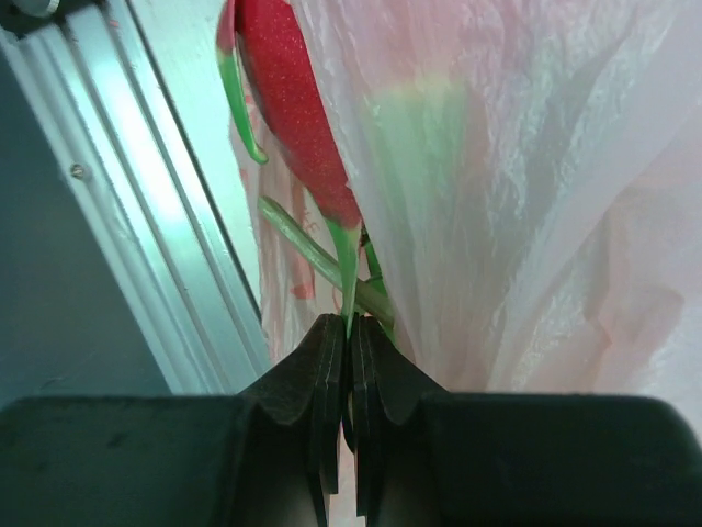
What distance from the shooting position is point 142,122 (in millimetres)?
279

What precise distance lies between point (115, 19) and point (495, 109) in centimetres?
23.5

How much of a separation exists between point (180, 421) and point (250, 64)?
0.460ft

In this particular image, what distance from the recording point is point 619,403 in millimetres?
32

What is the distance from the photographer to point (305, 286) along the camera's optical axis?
160mm

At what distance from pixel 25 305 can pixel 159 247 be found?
0.400ft

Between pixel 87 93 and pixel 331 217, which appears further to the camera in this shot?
pixel 87 93

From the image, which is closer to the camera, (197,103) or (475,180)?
(475,180)

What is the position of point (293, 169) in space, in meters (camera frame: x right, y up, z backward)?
(-0.019, 0.032, -0.151)

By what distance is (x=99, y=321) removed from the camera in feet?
1.054

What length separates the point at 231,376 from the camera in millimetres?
324

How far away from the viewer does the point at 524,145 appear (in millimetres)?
228

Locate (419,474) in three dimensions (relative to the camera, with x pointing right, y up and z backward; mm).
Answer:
(6, -19, -39)

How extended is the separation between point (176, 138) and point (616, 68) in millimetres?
258

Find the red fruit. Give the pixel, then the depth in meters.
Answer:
(291, 99), 0.147 meters

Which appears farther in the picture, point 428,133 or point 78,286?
point 78,286

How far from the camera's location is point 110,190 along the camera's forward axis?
0.963ft

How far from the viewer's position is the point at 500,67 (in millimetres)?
227
